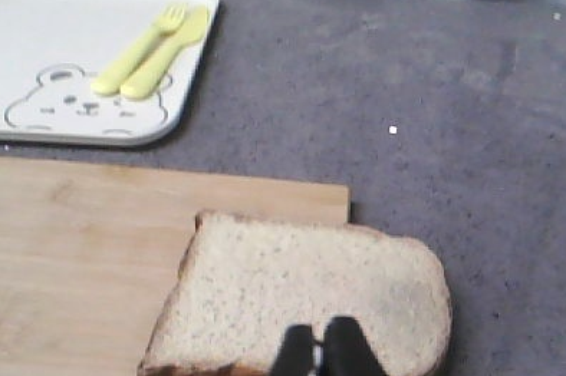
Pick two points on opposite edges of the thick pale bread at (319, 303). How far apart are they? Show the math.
Physical span: about 13.8 cm
Edge pixels: (165, 301), (448, 305)
Span in pixels = sqrt((448 - 165)^2 + (305 - 301)^2) = 283 px
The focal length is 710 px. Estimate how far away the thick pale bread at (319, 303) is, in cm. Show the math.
Depth = focal length * physical span / span in pixels = 710 * 13.8 / 283 = 34.6 cm
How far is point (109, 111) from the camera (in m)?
0.516
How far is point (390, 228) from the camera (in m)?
0.439
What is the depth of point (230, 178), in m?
0.443
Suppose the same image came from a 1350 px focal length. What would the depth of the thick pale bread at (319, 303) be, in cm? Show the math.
Depth = focal length * physical span / span in pixels = 1350 * 13.8 / 283 = 65.8 cm
